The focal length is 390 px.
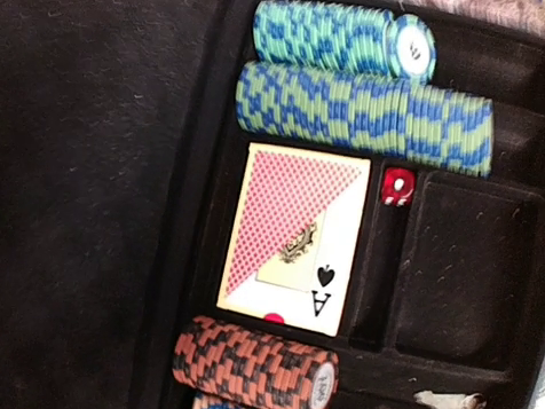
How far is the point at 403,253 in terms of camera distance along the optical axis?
0.198 meters

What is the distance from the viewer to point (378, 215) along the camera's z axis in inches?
8.36

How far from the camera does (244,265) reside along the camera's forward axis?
20.3 centimetres

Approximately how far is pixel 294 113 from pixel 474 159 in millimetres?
94

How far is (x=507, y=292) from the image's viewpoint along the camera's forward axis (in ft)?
0.630

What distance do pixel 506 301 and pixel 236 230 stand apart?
158mm

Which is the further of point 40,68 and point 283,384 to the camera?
point 283,384

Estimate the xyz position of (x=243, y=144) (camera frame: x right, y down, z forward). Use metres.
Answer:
(-0.016, -0.032, 0.213)

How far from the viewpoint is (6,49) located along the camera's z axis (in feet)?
0.385

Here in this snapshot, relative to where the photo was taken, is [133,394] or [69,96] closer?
[69,96]

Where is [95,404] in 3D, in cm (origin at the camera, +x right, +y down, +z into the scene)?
(-9.0, 10.3, 16.9)

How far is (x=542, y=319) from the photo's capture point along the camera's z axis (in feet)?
0.537

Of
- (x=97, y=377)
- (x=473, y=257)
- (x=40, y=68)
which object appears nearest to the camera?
(x=40, y=68)

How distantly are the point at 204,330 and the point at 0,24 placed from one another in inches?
6.63

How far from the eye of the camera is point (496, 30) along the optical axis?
192mm

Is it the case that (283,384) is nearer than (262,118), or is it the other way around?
(283,384)

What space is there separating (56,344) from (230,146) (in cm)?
13.3

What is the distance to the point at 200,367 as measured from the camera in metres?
0.181

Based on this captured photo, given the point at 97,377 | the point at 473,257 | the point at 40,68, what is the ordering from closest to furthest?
the point at 40,68 < the point at 97,377 < the point at 473,257

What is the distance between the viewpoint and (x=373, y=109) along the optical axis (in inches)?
7.25

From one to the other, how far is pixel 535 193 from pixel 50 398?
0.871 ft

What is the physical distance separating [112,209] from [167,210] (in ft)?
0.114

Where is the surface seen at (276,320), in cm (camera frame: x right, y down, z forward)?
(0.3, 5.9, 19.6)
